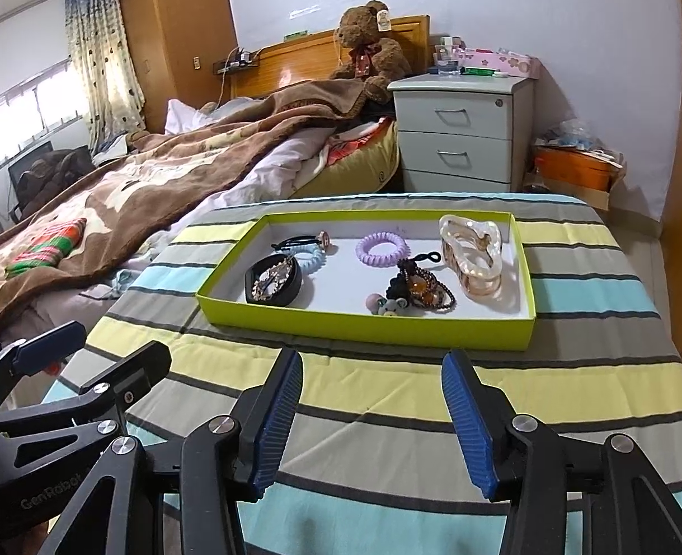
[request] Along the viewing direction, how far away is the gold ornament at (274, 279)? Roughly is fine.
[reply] 12in
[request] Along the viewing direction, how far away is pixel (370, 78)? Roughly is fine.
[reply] 42in
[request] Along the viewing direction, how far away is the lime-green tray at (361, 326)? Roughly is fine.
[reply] 10in
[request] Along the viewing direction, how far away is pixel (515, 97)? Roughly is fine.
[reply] 32in
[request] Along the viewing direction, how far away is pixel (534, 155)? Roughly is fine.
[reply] 41in
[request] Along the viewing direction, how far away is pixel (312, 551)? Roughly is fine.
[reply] 6in
